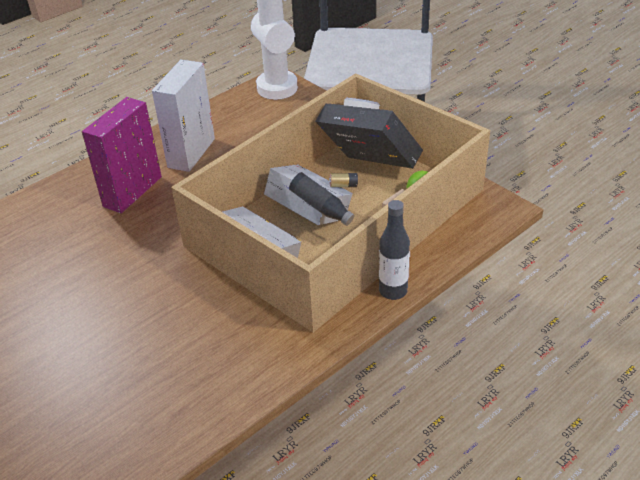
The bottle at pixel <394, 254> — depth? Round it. 1.6 m.
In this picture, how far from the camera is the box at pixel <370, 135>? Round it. 1.9 m.
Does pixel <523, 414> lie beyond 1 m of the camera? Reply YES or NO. YES.
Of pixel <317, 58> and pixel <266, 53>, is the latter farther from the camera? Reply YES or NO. NO.
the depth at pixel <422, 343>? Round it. 2.5 m.
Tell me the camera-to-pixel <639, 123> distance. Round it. 3.4 m.
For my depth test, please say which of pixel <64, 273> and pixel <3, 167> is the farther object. Pixel <3, 167>.
